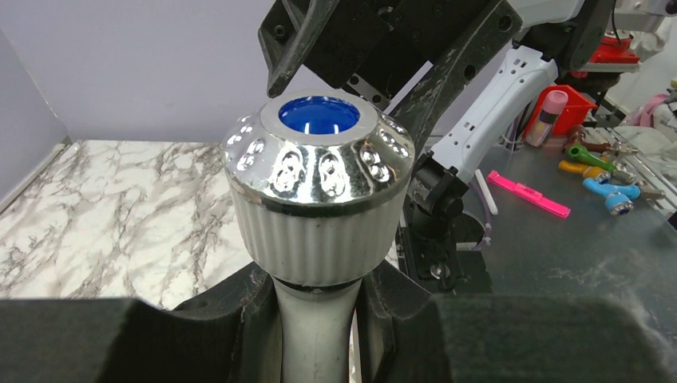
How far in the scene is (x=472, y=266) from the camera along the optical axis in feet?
1.816

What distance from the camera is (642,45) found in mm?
1124

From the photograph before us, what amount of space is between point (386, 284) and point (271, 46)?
0.499ft

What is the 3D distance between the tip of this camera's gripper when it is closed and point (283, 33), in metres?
0.123

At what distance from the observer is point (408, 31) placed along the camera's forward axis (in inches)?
7.93

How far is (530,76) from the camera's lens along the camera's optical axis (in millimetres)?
453

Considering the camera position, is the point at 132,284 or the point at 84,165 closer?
the point at 132,284

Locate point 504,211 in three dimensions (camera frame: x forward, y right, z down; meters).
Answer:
(0.649, 0.308, 0.031)

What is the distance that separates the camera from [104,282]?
1.692 ft

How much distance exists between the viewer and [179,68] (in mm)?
718

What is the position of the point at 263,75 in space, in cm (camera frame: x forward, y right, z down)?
(73.6, -16.6, -25.6)

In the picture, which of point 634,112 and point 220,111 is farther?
point 634,112

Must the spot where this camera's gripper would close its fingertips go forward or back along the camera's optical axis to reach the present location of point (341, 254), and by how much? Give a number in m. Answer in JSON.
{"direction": "back", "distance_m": 0.085}

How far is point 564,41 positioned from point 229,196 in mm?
579

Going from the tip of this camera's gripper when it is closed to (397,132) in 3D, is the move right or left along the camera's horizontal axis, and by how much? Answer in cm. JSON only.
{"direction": "right", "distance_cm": 1.9}

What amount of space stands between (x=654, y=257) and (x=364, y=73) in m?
0.652

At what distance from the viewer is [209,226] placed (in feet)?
1.982

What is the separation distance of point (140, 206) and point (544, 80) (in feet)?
2.266

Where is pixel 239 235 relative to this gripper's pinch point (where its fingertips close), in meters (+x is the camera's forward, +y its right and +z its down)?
(0.442, -0.169, 0.051)

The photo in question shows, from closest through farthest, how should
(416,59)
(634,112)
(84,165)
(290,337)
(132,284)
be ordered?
(290,337) → (416,59) → (132,284) → (84,165) → (634,112)

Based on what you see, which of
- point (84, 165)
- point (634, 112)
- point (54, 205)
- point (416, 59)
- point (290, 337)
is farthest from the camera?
point (634, 112)

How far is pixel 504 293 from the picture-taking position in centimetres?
52.1

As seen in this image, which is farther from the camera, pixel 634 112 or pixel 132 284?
pixel 634 112

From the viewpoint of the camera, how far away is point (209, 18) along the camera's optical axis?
2.151 feet

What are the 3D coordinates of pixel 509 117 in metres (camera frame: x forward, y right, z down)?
(0.476, 0.233, -0.108)

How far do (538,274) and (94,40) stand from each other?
0.919 metres

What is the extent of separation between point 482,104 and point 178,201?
0.549 meters
